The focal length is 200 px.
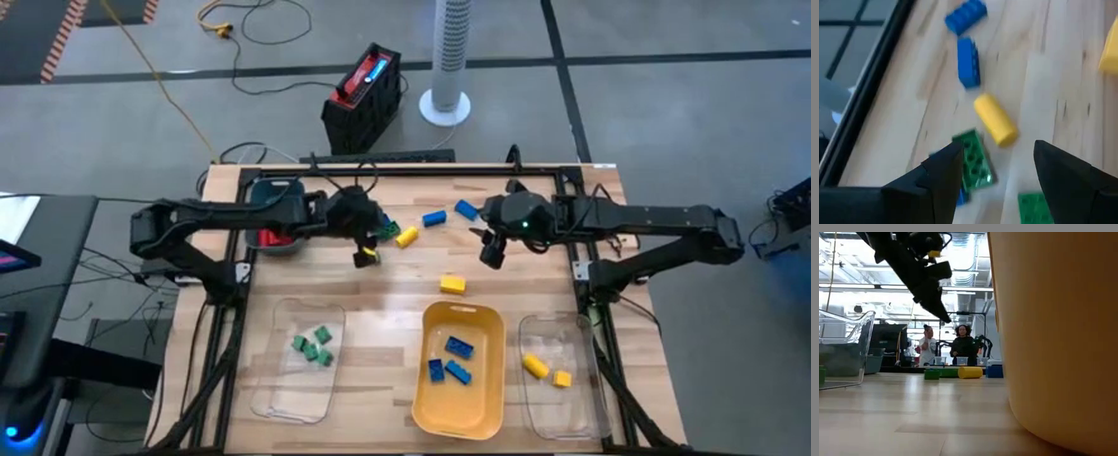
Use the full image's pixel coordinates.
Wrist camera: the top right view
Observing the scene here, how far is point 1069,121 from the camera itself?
0.773ft

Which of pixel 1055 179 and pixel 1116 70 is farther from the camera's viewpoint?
pixel 1116 70

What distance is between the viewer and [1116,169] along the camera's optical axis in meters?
0.20

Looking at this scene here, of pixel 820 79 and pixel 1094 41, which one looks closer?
pixel 1094 41

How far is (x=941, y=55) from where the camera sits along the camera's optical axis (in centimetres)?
32.7

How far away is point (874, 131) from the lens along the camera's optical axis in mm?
308

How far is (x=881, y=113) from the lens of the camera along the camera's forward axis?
12.48 inches

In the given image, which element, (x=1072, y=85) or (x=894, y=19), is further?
(x=894, y=19)

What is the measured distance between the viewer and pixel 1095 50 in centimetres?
25.9

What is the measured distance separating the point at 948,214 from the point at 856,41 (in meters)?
2.14

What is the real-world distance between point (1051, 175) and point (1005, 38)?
26.4 cm

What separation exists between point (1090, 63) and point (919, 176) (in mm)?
272

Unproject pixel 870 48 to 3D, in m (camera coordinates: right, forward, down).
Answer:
(-0.835, 1.774, -0.545)

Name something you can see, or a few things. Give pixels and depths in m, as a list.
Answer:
- green block [975, 159]: 0.230 m
- yellow rounded block [995, 119]: 0.233 m

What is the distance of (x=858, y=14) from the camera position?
2.01m

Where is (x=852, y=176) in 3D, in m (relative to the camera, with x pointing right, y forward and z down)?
(-0.162, 0.290, 0.090)

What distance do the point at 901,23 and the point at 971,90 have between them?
200mm

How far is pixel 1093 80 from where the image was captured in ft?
0.81
